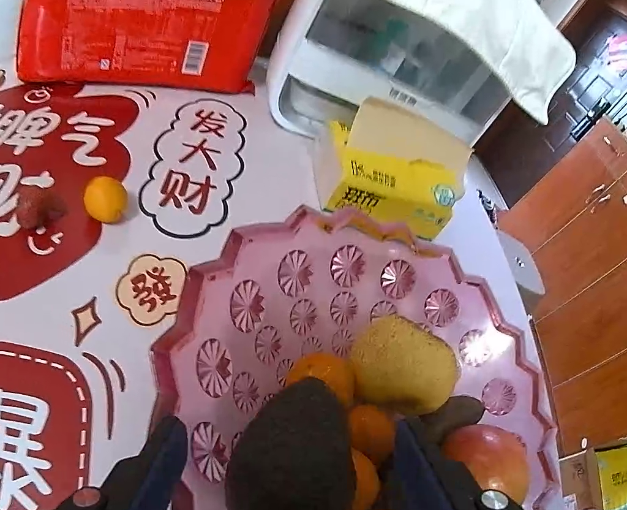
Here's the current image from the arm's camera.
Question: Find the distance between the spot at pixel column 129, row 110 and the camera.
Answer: 34.4 cm.

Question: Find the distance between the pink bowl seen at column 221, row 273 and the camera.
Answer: 18.4 cm.

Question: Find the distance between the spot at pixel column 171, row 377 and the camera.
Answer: 14.0 cm.

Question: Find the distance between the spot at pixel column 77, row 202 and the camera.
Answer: 25.1 cm.

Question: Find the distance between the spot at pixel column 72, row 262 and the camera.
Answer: 22.0 cm.

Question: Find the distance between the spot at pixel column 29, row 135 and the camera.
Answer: 27.3 cm.

